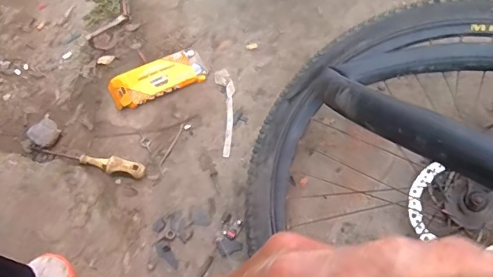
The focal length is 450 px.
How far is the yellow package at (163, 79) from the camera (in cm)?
88.1
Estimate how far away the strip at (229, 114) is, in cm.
84.4
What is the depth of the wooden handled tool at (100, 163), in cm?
80.2
